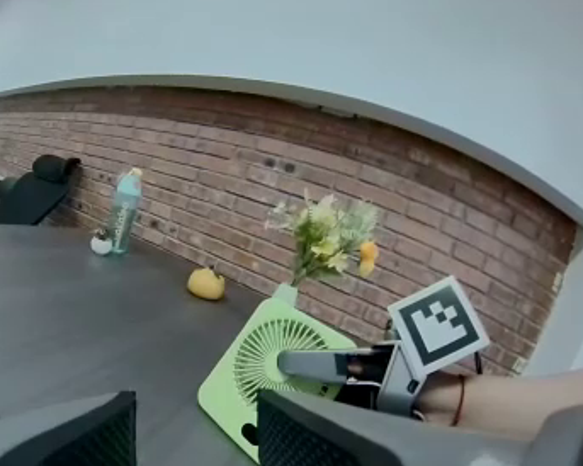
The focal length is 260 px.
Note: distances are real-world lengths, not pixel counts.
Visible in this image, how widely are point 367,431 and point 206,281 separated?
1.973ft

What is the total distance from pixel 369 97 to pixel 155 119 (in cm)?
85.4

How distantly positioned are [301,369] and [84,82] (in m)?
1.590

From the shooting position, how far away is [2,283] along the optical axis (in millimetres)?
247

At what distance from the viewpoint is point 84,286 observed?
385mm

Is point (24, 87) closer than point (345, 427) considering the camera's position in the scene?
No

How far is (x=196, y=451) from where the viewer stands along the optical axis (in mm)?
190

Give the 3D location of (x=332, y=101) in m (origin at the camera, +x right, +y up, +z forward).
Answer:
(0.144, 0.415, 0.817)

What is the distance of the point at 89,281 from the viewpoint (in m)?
0.415

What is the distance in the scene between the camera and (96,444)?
0.051 m

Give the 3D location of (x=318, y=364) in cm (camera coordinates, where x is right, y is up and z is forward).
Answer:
(3.1, -12.3, 23.1)

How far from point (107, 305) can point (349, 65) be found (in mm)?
923

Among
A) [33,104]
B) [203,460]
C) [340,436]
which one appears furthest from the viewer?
[33,104]

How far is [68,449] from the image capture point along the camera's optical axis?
0.039 m

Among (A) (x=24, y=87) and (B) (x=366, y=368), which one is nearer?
(B) (x=366, y=368)

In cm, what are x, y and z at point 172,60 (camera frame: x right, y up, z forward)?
(-41.2, 69.7, 85.1)

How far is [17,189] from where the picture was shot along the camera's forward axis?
84.5cm

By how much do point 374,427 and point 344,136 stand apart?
924 mm

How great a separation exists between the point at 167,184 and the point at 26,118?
1523 mm

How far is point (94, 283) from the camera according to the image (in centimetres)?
42.2

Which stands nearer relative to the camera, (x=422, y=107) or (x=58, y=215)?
(x=422, y=107)

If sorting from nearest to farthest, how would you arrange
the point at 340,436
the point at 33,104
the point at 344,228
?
the point at 340,436, the point at 344,228, the point at 33,104

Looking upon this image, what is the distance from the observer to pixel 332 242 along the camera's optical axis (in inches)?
19.76
